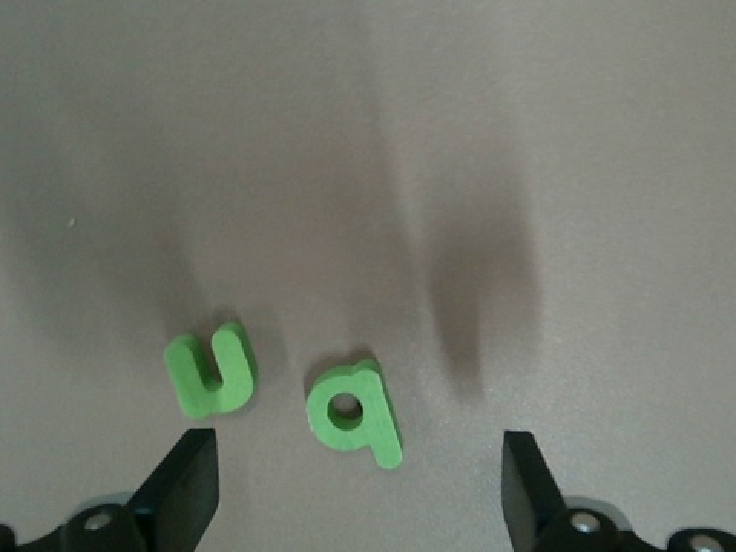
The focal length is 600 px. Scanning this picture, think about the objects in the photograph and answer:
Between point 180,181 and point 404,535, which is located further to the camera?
point 404,535

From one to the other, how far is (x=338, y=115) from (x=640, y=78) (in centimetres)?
8.5

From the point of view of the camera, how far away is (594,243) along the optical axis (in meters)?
0.17

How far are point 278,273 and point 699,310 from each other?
126mm

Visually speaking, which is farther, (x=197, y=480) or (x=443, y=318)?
(x=443, y=318)

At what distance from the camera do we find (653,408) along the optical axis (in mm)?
181

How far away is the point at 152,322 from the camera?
0.18m

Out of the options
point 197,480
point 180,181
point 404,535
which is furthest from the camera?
point 404,535

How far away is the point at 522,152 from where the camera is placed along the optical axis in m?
0.17

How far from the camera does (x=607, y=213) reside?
0.553ft

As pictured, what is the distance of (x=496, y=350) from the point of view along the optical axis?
0.585ft

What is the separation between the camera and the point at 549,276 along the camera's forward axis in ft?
0.57

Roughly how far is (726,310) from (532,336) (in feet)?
0.19

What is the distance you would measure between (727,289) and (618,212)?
0.136ft

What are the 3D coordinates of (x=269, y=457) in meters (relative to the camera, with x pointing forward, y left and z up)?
(0.188, 0.030, -0.056)

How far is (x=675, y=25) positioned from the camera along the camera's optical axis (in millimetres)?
157

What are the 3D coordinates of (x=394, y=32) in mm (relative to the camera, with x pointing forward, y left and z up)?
(160, -7, 67)

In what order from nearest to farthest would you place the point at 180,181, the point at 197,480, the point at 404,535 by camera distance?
the point at 197,480, the point at 180,181, the point at 404,535

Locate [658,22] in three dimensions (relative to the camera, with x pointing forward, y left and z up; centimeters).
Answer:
(15.7, -8.0, 7.0)

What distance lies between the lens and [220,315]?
0.18m

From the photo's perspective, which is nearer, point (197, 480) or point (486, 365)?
point (197, 480)

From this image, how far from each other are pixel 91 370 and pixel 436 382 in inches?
4.11

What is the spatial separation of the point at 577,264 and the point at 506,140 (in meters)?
0.04
